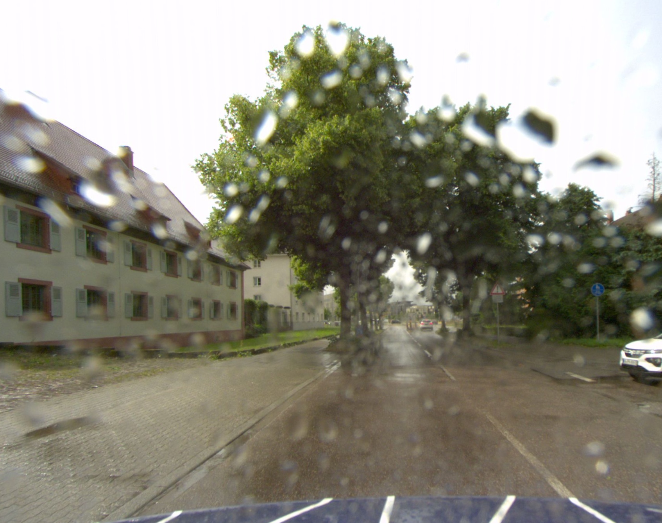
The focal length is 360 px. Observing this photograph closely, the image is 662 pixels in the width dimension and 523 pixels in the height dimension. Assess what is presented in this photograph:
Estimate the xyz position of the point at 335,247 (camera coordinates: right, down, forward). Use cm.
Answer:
(43, -66, 1957)

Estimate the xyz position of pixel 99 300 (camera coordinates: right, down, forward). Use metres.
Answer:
(-11.73, 2.26, 20.89)

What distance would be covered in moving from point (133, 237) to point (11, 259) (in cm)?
707

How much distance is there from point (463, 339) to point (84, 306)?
22213mm

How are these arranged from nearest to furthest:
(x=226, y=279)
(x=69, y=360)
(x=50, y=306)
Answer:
(x=69, y=360)
(x=50, y=306)
(x=226, y=279)

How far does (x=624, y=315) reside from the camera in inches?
746

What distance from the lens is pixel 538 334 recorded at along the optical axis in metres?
20.5

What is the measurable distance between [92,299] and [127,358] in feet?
27.1

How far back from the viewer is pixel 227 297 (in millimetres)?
34124

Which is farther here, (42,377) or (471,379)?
(42,377)

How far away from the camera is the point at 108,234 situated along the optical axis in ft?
71.6

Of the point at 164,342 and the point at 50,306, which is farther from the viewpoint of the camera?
the point at 164,342

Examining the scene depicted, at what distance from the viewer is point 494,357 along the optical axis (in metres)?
12.8

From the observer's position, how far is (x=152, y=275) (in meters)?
24.7

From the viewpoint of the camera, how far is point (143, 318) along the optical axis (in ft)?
77.8

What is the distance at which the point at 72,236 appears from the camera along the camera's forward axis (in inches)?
774

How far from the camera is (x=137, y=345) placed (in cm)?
2260

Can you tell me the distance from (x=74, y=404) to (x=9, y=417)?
890 millimetres

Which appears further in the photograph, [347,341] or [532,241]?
[532,241]

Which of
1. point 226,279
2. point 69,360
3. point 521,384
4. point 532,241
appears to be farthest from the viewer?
point 226,279

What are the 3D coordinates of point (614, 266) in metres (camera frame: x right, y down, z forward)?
(16.53, 0.16, 18.42)

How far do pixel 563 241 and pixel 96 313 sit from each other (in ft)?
102

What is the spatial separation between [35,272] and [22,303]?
141 cm
